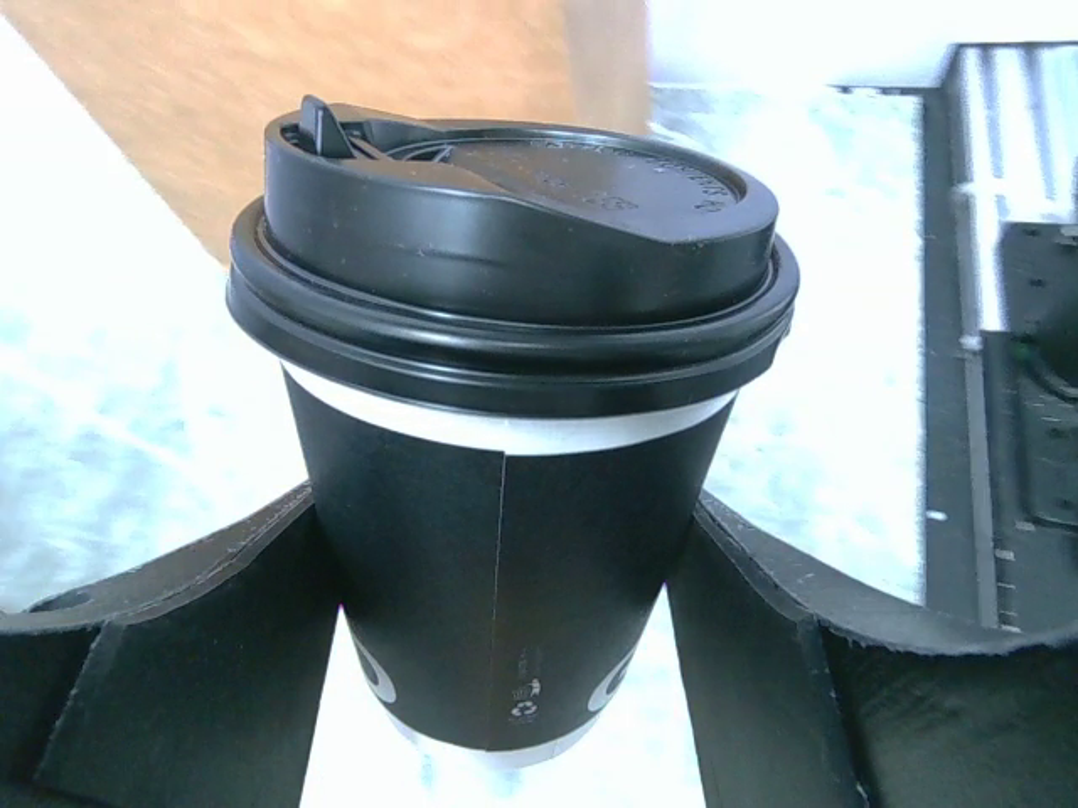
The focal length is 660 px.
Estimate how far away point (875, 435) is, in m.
0.364
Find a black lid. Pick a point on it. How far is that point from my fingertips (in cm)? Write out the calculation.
Where the fingertips would meet: at (510, 486), depth ≈ 14.9 cm
Black lid: at (440, 261), depth ≈ 7.1 cm
Forward = object depth − fingertip depth = 7.1 − 14.9 = -7.8 cm
Right of the fingertips ≈ -0.4 cm
Down from the fingertips ≈ -3.3 cm
Distance = √(forward² + right² + down²) = √((-7.8)² + (-0.4)² + (-3.3)²) = 8.5 cm
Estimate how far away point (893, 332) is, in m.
0.394
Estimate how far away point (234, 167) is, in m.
0.320
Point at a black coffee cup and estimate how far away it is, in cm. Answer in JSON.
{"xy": [517, 318], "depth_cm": 7.2}
